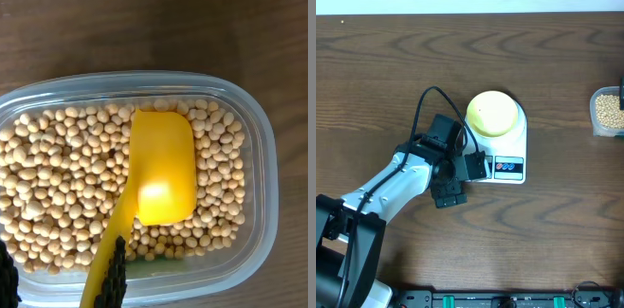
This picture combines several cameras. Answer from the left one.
The yellow scoop located at (162, 172) is located 6cm from the end effector's fingertips.
